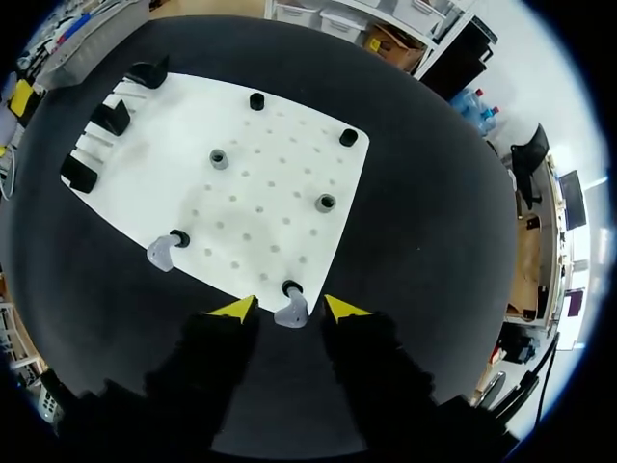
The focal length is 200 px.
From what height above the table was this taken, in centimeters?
13.9
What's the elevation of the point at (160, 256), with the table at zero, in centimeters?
3.7
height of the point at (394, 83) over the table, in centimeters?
0.0
